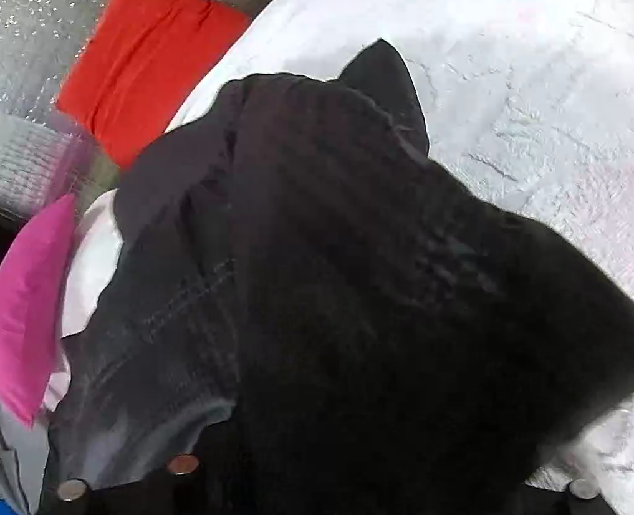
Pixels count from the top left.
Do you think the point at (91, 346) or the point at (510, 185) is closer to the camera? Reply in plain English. From the camera's viewpoint, the closer of the point at (91, 346) and the point at (510, 185) is the point at (510, 185).
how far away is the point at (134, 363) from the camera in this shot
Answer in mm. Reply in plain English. The point at (134, 363) appears at a camera distance of 142 mm.
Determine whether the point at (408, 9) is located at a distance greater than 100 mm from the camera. Yep
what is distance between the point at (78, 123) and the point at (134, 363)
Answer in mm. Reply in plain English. The direct distance between the point at (78, 123) and the point at (134, 363) works out to 909 mm.
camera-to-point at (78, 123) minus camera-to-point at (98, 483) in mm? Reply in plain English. The point at (78, 123) is more remote from the camera than the point at (98, 483) by 652 mm.
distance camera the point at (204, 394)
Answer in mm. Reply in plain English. The point at (204, 394) appears at a camera distance of 115 mm.
